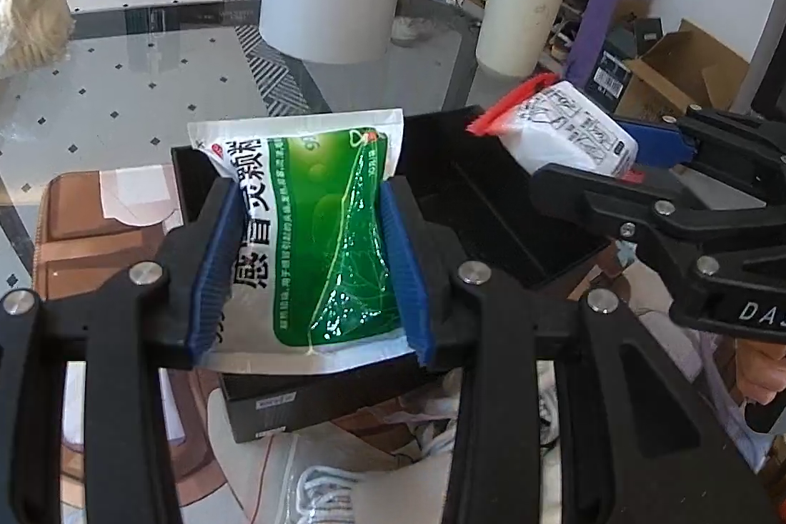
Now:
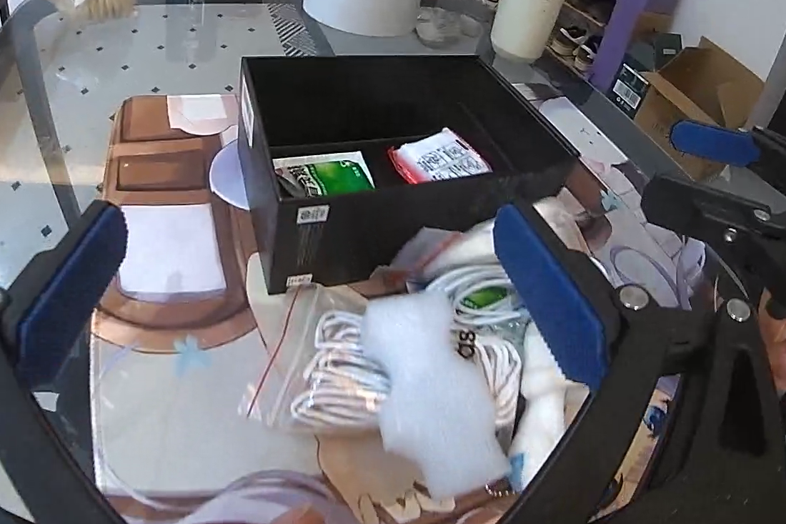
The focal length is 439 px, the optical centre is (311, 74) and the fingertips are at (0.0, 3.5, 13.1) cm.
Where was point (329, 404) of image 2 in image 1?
out of view
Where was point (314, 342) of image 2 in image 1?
[296, 505]
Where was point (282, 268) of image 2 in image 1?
[247, 428]
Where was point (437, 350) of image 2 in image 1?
out of view
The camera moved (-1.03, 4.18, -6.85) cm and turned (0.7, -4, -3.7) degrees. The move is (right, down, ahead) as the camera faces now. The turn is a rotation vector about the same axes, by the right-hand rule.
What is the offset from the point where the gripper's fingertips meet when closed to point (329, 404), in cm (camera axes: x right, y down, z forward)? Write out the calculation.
In image 1: out of view, so can't triangulate
Depth ≈ 13.9 cm
Right of the camera ≈ 0.7 cm
Down from the camera ≈ 13.2 cm
From the fingertips = (right, down, depth) - fingertips = (0.7, 13.2, 13.9) - (0.0, 3.5, 13.1) = (0.7, 9.7, 0.8) cm
Would closing now pinch that exact spot? no
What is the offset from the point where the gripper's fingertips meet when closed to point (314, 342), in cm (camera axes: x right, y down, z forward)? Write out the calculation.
In image 1: (296, 505)
Lens distortion: too large to triangulate
Depth ≈ 17.0 cm
Right of the camera ≈ 0.1 cm
Down from the camera ≈ 11.9 cm
From the fingertips = (right, down, depth) - fingertips = (0.1, 11.9, 17.0) - (0.0, 3.5, 13.1) = (0.1, 8.4, 3.9) cm
Would closing now pinch that exact spot? no
